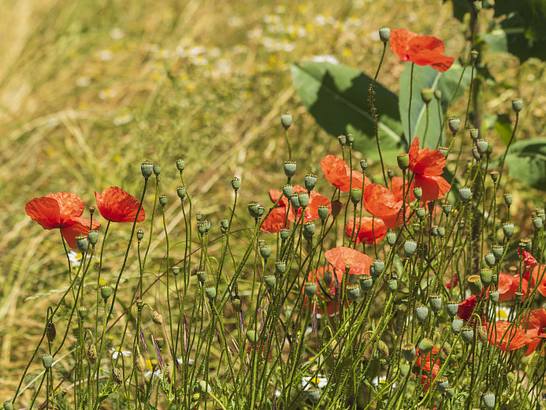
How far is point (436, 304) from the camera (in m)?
3.662
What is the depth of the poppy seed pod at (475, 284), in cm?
372.3
